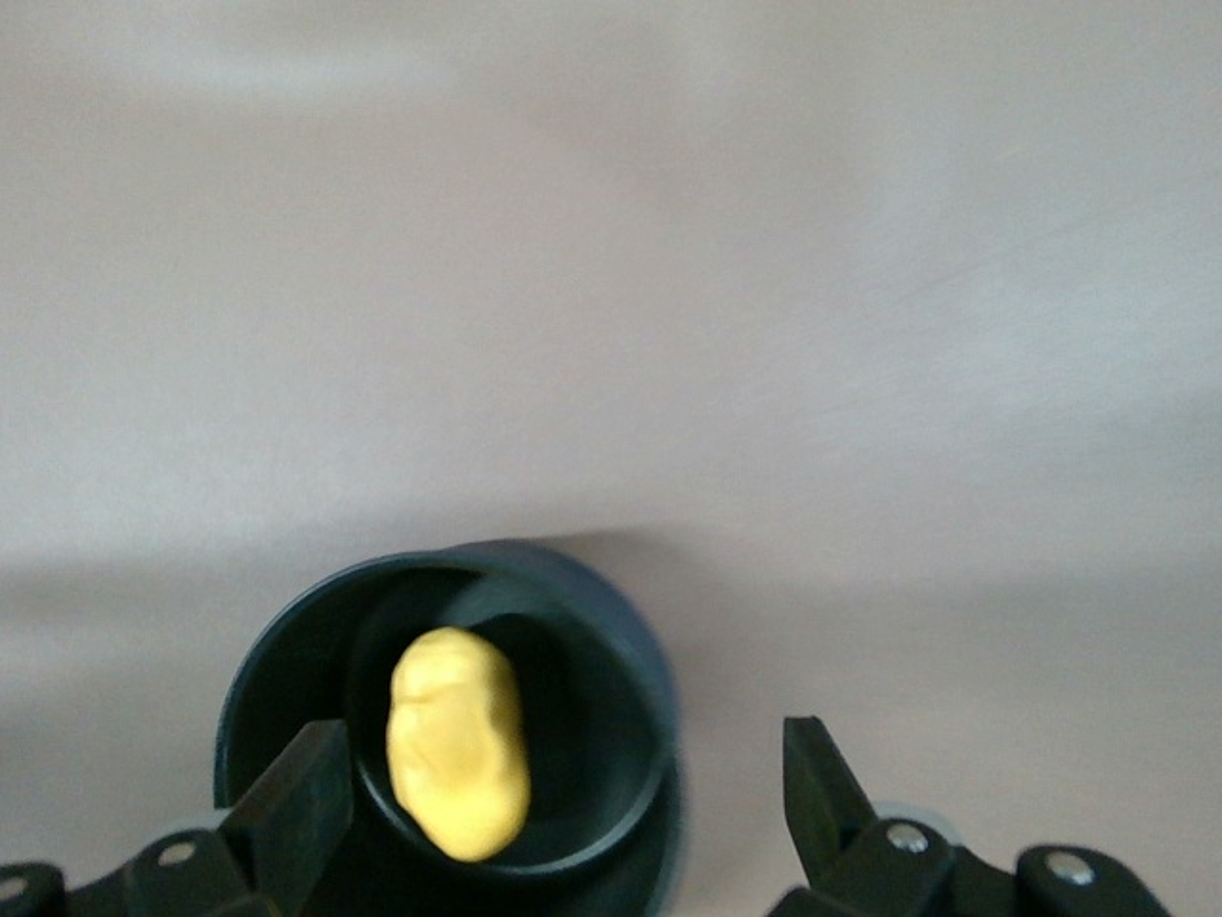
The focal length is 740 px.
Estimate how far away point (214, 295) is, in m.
0.35
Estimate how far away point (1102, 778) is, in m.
0.30
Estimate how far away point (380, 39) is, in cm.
34.2
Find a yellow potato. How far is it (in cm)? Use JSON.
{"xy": [455, 746], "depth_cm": 27.6}
